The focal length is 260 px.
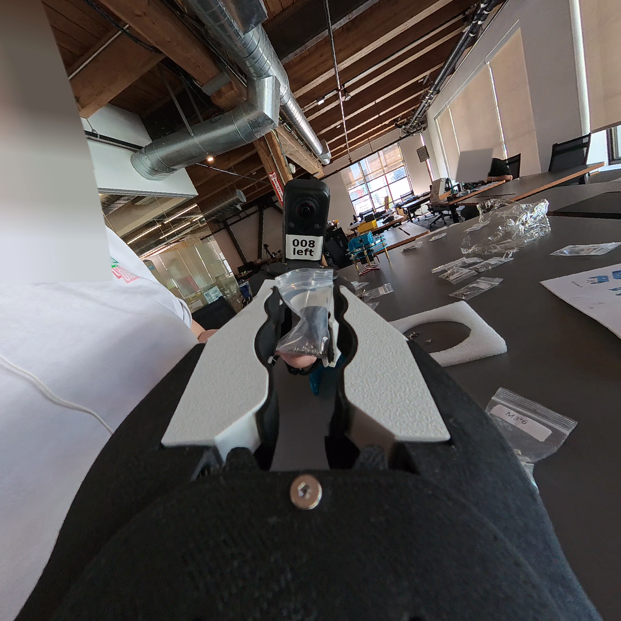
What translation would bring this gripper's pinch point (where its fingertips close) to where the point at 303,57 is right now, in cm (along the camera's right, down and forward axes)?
(-9.5, -366.9, 364.2)

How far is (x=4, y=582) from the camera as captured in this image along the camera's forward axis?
0.466ft

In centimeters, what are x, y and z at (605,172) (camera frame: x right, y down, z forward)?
(408.1, -190.3, 360.3)

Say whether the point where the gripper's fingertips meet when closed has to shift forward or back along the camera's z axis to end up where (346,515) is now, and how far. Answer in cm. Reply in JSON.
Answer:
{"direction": "back", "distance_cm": 10.6}

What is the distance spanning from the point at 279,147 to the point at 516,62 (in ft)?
14.823

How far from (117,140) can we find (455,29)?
5.510 meters

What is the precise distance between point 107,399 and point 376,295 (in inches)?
18.27

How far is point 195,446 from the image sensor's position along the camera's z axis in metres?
0.062

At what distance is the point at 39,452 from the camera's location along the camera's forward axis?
17.9 centimetres

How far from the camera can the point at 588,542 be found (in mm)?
121

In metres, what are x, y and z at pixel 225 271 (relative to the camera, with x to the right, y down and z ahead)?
(-1.404, -0.642, 4.325)

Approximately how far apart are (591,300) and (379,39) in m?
5.085

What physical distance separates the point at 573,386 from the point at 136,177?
400.3 centimetres

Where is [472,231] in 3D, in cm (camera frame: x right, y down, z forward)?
(43.8, -21.4, 70.4)

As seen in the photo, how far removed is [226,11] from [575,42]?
4.558 meters

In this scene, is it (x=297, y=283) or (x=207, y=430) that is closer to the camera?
(x=207, y=430)

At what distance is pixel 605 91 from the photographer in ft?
11.100

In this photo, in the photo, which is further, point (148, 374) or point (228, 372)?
point (148, 374)

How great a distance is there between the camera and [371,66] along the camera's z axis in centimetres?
428.2

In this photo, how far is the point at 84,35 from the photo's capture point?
87.95 inches

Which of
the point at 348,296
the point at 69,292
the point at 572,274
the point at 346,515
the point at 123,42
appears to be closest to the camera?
the point at 346,515

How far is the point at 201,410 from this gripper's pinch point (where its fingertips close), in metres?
0.096

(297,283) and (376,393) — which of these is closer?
(376,393)

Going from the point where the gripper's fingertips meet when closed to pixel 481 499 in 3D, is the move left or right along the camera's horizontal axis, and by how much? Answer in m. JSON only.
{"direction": "right", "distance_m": 0.036}

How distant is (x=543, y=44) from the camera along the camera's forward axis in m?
3.784

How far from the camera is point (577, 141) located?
2.454 meters

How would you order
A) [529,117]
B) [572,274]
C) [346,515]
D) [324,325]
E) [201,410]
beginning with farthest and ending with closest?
[529,117], [572,274], [324,325], [201,410], [346,515]
